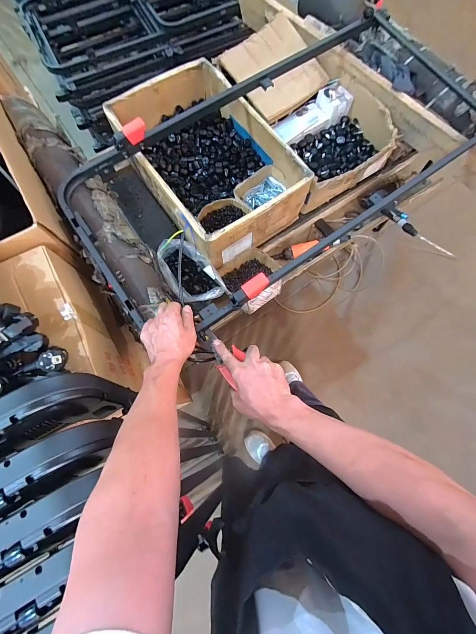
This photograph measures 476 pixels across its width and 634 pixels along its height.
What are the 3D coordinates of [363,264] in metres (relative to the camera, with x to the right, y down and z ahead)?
(0.708, -0.296, 1.566)

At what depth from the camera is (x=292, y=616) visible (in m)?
0.239

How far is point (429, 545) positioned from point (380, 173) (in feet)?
3.345

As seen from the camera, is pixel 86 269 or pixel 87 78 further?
pixel 87 78

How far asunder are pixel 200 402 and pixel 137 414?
99.1 cm

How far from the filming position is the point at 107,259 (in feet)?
2.080

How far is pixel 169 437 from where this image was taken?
0.371 m

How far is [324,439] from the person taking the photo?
395 mm

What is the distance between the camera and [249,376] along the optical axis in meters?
0.471

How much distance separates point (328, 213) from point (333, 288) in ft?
2.214

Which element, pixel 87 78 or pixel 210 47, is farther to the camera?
pixel 210 47

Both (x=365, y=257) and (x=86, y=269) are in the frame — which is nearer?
(x=86, y=269)

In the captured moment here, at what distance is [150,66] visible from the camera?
128.5 cm

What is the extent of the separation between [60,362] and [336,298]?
1281 millimetres

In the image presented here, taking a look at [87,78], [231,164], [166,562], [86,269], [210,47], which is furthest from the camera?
[210,47]

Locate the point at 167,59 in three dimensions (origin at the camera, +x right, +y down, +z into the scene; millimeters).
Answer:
(-320, -1166, 1251)

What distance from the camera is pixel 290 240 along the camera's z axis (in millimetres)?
896

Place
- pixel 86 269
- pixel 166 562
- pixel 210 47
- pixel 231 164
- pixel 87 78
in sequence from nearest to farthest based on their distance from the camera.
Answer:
pixel 166 562 < pixel 86 269 < pixel 231 164 < pixel 87 78 < pixel 210 47

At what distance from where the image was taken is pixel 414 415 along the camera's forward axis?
135.3 cm

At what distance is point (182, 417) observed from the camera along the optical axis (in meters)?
1.186

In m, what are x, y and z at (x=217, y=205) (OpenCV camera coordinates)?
(-0.059, -0.327, 0.810)

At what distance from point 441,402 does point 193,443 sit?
1223 mm

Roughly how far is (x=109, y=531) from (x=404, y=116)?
117.8cm
